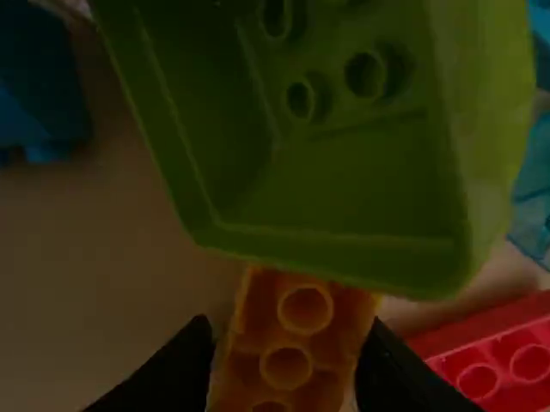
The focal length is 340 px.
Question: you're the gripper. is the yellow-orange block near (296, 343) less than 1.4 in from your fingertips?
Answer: Yep.

